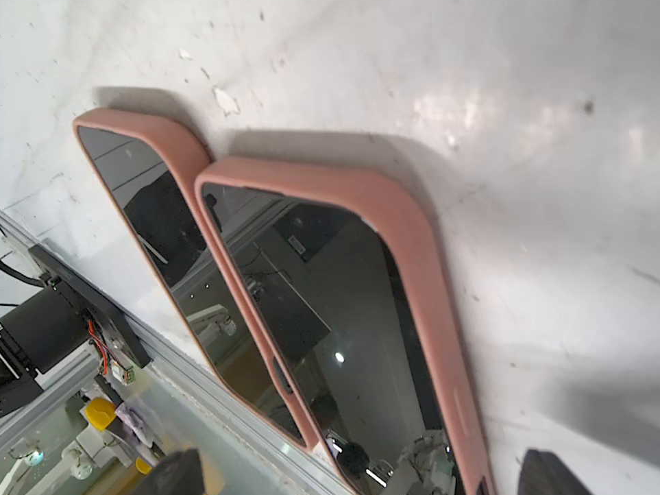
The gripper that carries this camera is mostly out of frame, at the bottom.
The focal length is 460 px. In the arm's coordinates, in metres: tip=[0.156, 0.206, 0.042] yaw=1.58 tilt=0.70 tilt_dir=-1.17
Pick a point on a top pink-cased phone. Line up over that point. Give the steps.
Top pink-cased phone: at (356, 190)
Going straight down, the gripper lands at: (424, 389)
Error right in the image ≈ -0.021 m
Error up in the image ≈ 0.046 m
Image right, in the arm's axes = (cos(yaw), sin(yaw)) = (cos(1.58), sin(1.58)) = (-0.009, 1.000)
Image up, in the arm's axes = (-sin(yaw), cos(yaw)) = (-1.000, -0.009)
Move = error right × image right + error up × image up = -0.021 × (-0.009, 1.000) + 0.046 × (-1.000, -0.009) = (-0.046, -0.021) m
New position = tip + move = (0.156, 0.206) + (-0.046, -0.021) = (0.110, 0.185) m
Distance to move = √((-0.046)² + (-0.021)²) = 0.051 m
Lined up before the move (within 0.02 m)? 0.051 ≥ 0.02, so no
